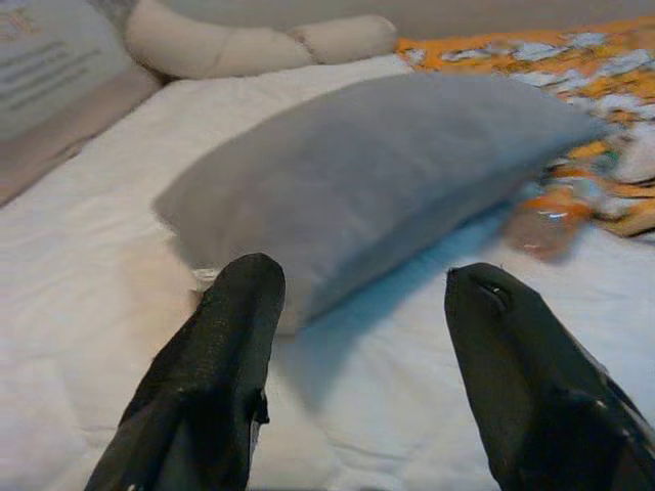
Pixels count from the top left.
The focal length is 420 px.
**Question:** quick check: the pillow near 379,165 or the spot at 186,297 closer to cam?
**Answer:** pillow near 379,165

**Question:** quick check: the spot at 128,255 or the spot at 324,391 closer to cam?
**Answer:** spot at 324,391

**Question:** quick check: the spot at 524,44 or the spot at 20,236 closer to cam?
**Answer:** spot at 20,236

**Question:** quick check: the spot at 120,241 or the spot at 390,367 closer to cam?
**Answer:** spot at 390,367

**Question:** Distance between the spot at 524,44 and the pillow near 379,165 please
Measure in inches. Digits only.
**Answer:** 38.5

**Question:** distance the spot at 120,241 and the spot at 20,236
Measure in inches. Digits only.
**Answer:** 6.3

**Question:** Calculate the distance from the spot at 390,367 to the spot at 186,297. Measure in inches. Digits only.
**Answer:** 8.3

